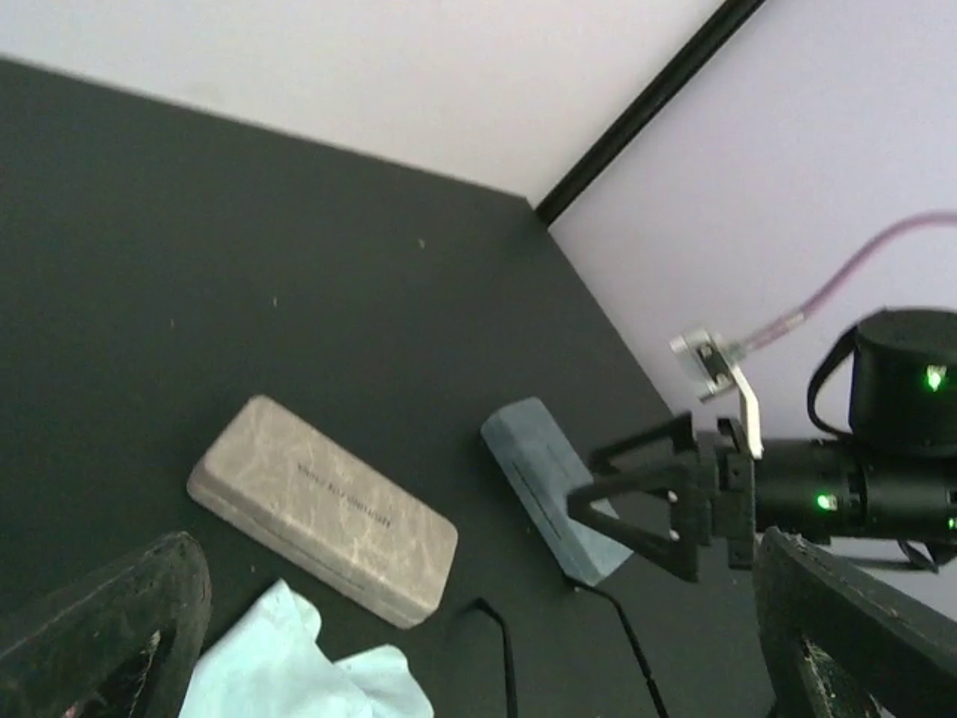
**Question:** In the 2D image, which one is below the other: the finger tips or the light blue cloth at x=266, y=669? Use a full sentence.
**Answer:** The light blue cloth at x=266, y=669 appears below the finger tips in the 2D image.

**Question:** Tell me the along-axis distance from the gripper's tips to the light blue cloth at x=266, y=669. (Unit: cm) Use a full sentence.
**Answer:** The gripper's remaining advance to be level with the light blue cloth at x=266, y=669 is 12.7 cm.

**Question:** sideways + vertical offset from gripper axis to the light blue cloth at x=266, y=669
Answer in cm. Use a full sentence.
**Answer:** To line the gripper up with the light blue cloth at x=266, y=669 in its own frame, it should move 11.1 cm to the left and 19.8 cm down.

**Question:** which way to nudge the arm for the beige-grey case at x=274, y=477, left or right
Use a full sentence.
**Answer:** The beige-grey case at x=274, y=477 is positioned to the gripper's left.

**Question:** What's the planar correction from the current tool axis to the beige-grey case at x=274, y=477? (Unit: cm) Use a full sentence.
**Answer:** To line the gripper up with the beige-grey case at x=274, y=477 in its own frame, it should move 11.9 cm to the left and 12.9 cm down.

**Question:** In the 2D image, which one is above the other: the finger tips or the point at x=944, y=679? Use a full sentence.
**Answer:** The finger tips appear above the point at x=944, y=679 in the 2D image.

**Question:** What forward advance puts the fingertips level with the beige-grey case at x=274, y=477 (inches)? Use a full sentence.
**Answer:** Moving straight along its axis, the tool tip reaches the level of the beige-grey case at x=274, y=477 after 7.7 in.

